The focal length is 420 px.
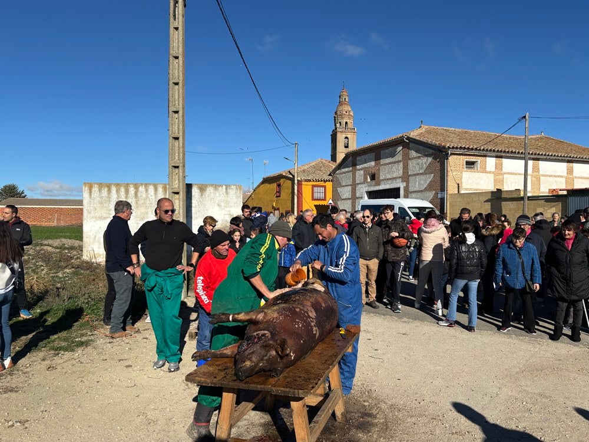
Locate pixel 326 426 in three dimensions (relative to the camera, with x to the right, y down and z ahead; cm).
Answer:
(29, 187, 381)

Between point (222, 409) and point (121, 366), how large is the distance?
2560mm

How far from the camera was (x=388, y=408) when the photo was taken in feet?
13.6

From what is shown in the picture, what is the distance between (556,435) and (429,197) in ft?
77.4

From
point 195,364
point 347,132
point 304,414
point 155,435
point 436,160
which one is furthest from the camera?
point 347,132

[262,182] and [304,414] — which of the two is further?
[262,182]

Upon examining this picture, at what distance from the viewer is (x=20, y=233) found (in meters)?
7.41

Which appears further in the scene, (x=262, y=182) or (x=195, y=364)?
(x=262, y=182)

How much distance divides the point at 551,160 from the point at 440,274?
23.7m

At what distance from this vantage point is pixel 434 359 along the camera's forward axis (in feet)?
17.9

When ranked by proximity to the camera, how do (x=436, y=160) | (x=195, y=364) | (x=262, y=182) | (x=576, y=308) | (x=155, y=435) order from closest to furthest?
(x=155, y=435) < (x=195, y=364) < (x=576, y=308) < (x=436, y=160) < (x=262, y=182)

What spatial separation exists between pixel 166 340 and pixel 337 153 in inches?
2610

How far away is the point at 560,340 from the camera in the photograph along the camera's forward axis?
629 cm

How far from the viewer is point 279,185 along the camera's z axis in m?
44.6

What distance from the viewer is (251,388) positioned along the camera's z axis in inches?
107

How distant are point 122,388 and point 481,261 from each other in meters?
5.52

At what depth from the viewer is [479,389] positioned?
14.9ft

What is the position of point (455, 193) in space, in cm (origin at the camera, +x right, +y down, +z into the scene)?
(943, -160, 2464)

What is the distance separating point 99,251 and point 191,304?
5159mm

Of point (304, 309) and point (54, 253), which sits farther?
point (54, 253)

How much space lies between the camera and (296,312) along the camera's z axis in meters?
3.28

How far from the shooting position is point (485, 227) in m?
8.38

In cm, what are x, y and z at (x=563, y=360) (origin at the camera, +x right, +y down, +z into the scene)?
(347, 180, 543)
